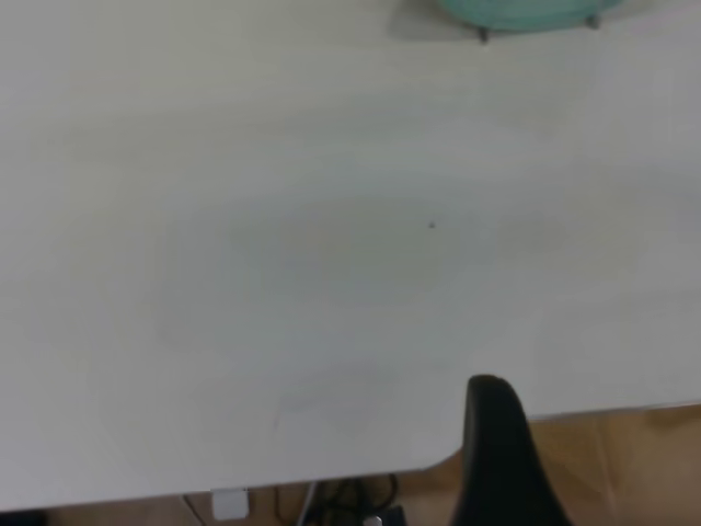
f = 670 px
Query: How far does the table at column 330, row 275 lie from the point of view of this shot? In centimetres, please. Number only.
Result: 43.5
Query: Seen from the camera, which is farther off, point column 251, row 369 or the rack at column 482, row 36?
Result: rack at column 482, row 36
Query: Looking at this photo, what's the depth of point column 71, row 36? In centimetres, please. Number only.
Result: 50.3
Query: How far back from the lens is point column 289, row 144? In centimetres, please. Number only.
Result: 47.0
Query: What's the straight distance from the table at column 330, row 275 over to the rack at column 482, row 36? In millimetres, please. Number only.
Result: 218
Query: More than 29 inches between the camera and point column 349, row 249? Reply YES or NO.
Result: NO
